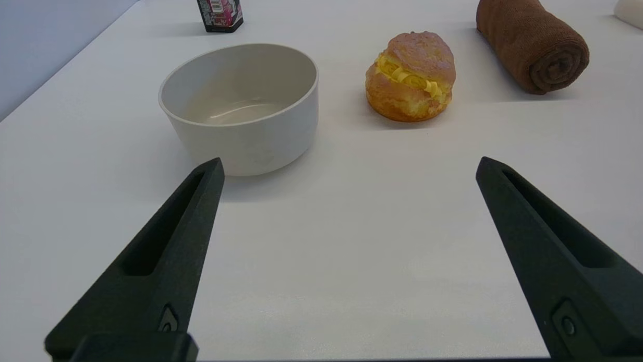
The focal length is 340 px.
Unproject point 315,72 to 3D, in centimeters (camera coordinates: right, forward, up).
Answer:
(-0.4, 24.1, 7.8)

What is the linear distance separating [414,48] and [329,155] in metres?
0.104

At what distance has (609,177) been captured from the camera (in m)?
0.225

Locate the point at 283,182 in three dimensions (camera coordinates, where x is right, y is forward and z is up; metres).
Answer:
(-0.027, 0.239, -0.001)

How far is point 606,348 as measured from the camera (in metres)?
0.065

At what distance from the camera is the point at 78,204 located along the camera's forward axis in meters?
0.239

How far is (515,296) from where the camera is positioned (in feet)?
0.565

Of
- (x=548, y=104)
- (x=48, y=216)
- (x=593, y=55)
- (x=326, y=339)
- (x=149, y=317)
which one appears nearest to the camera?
(x=149, y=317)

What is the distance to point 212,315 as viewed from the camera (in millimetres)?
176

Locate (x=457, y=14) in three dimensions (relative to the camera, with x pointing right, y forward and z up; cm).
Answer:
(17.6, 43.0, 21.5)

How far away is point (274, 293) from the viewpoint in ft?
0.600

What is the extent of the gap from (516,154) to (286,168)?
170 mm

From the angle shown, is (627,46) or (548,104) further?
(627,46)

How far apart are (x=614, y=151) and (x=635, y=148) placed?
0.052 ft

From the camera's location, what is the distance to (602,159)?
237 mm

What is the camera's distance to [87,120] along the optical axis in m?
0.312

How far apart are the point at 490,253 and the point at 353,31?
32.7 centimetres

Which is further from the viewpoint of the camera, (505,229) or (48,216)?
(48,216)

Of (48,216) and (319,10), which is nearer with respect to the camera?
(48,216)

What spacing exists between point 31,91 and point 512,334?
480 millimetres

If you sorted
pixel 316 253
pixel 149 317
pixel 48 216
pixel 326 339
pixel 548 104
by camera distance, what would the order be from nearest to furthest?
1. pixel 149 317
2. pixel 326 339
3. pixel 316 253
4. pixel 48 216
5. pixel 548 104

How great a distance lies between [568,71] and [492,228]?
176 mm

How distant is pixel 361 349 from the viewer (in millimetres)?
160
